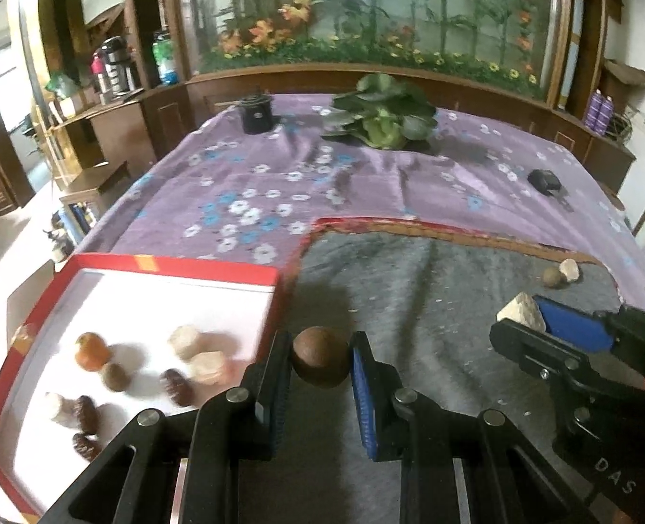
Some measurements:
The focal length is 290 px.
**Question:** Give the pixel coordinates of a round brown fruit. Answer "None" if you can't see it.
**Answer:** (322, 357)

**Question:** Let me know the depth of the red tray seen at (180, 265). (Unit: metres) A rough figure will do. Answer "None" if you can't see it.
**Answer:** Approximately 0.24 metres.

**Question:** At which pixel can you see a grey mat, and how far away, in metres? Answer "None" if you can't see it.
**Answer:** (442, 303), 0.23 metres

**Question:** depth check: the spot at (393, 478) vs the purple flowered cloth seen at (275, 184), which is farther
Answer "None" if you can't see it.
**Answer:** The purple flowered cloth seen at (275, 184), it's more distant.

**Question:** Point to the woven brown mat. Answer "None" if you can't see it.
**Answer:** None

